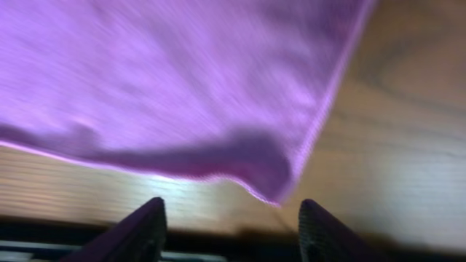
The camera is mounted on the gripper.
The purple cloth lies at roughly 16.7 cm from the camera.
